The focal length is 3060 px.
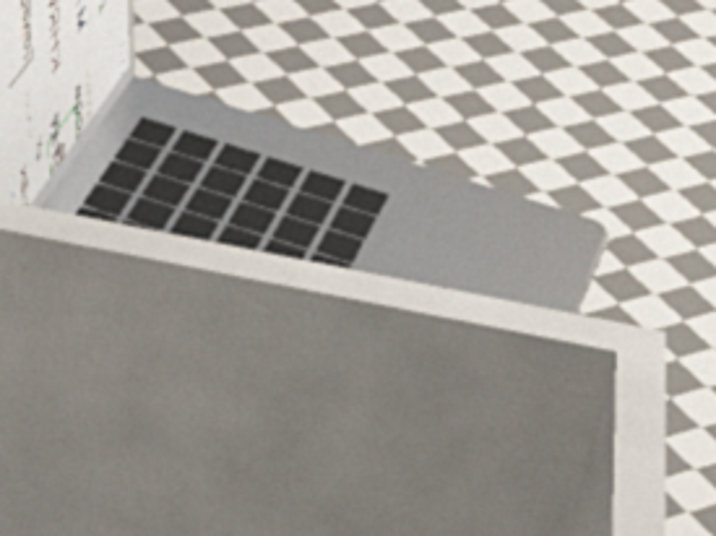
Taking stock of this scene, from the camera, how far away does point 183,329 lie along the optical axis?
882mm

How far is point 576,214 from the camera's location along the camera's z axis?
130.7 centimetres

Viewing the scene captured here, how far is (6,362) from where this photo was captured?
0.894m

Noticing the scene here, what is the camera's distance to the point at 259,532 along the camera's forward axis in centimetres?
92.3

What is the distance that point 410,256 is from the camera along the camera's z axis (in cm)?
125.9
